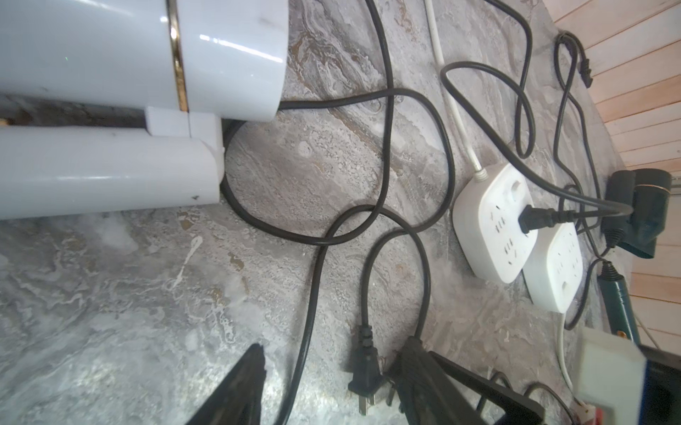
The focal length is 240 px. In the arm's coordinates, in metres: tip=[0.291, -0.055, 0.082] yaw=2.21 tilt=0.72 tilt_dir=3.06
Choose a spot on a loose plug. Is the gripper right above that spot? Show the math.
Loose plug: at (365, 383)
Going straight down, the gripper lands at: (282, 306)
Gap right in the image ≈ 0.051 m
Gap up in the image ≈ -0.050 m
Image right, in the arm's axes = (cos(yaw), sin(yaw)) = (cos(2.21), sin(2.21)) = (-0.597, 0.803)
Image up, in the arm's axes = (-sin(yaw), cos(yaw)) = (-0.803, -0.597)
Move = gap right · image right + gap up · image up = 0.051 · (-0.597, 0.803) + (-0.050) · (-0.803, -0.597) = (0.010, 0.071) m
Target = tip + move = (0.291, -0.055) + (0.010, 0.071) = (0.301, 0.016) m
Distance to move = √(0.010² + 0.071²) = 0.072 m
Lined up (within 0.02 m)? 0.072 ≥ 0.02, so no
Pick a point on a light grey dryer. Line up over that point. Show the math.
Light grey dryer: at (92, 55)
Going straight down, the gripper lands at: (282, 306)
Gap right in the image ≈ -0.078 m
Gap up in the image ≈ 0.096 m
Image right, in the arm's axes = (cos(yaw), sin(yaw)) = (cos(2.21), sin(2.21)) = (-0.597, 0.803)
Image up, in the arm's axes = (-sin(yaw), cos(yaw)) = (-0.803, -0.597)
Move = gap right · image right + gap up · image up = -0.078 · (-0.597, 0.803) + 0.096 · (-0.803, -0.597) = (-0.031, -0.120) m
Target = tip + move = (0.291, -0.055) + (-0.031, -0.120) = (0.260, -0.175) m
Distance to move = √((-0.031)² + (-0.120)²) = 0.124 m
Lined up to begin with (within 0.02 m)? 0.124 ≥ 0.02, so no
